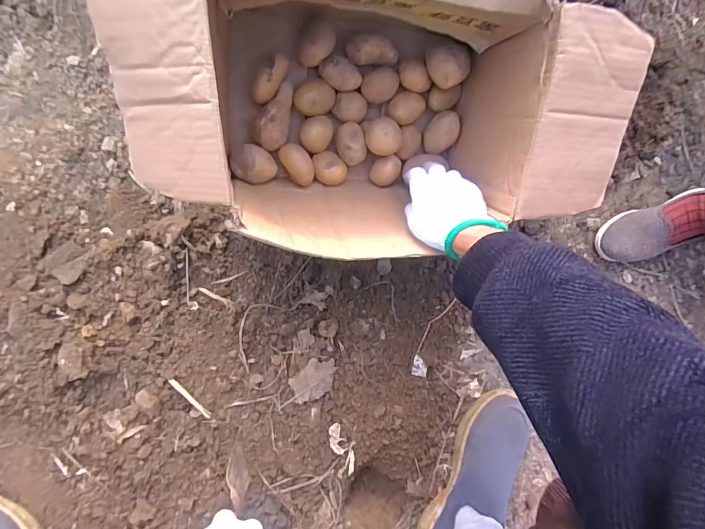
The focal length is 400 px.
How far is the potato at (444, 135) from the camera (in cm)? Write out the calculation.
Edges: (441, 111), (441, 153)
Physical size ≈ 6.3 cm
Size in pixels = 153 − 111 = 42 px
Depth = focal length × physical size / size in pixels = 400 × 6.3 / 42 = 60.0 cm
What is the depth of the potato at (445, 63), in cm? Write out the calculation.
Edges: (447, 43), (447, 89)
Physical size ≈ 6.4 cm
Size in pixels = 89 − 43 = 46 px
Depth = focal length × physical size / size in pixels = 400 × 6.4 / 46 = 55.7 cm
